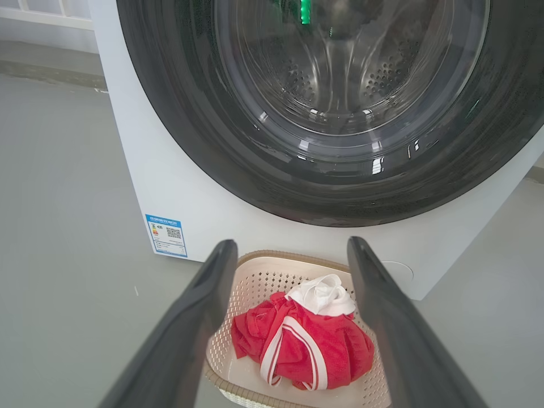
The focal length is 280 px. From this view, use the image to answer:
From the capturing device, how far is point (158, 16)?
0.312 meters

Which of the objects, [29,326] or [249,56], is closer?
[249,56]

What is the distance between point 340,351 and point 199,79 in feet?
1.336

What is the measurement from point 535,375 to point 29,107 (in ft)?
5.647

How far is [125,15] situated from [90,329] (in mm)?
503

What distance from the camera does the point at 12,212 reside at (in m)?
0.713

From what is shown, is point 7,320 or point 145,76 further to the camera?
point 7,320

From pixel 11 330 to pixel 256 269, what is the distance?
445mm

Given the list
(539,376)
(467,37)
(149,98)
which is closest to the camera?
(467,37)

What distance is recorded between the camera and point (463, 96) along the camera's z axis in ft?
0.990

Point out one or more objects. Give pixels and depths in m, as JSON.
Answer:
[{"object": "door", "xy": [347, 114], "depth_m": 0.393}, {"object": "washing machine", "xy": [135, 169], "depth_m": 0.478}]

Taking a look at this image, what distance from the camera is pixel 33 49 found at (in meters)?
1.300

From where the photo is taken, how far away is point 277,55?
374 mm

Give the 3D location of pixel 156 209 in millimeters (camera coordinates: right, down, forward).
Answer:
(-212, 12, 534)

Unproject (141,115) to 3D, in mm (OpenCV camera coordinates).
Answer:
(-183, -125, 414)

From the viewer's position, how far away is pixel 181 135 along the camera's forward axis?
38.4 cm

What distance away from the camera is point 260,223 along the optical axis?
501 mm

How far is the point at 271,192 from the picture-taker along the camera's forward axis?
40.9cm
